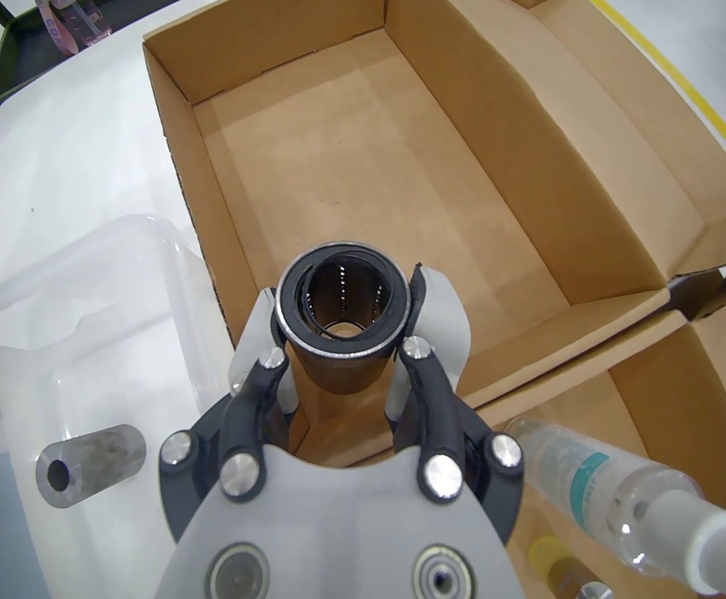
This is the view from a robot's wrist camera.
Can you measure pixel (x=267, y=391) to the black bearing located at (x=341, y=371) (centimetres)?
Close to 3.2 centimeters.

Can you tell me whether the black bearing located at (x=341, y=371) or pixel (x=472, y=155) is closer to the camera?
The black bearing located at (x=341, y=371) is nearer the lens.

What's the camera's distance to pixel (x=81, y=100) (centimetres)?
Roughly 27.1 centimeters from the viewpoint.

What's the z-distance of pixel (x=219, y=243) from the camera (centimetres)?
17.1 centimeters or so.

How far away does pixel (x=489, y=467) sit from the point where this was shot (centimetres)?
About 6.4 centimeters from the camera.

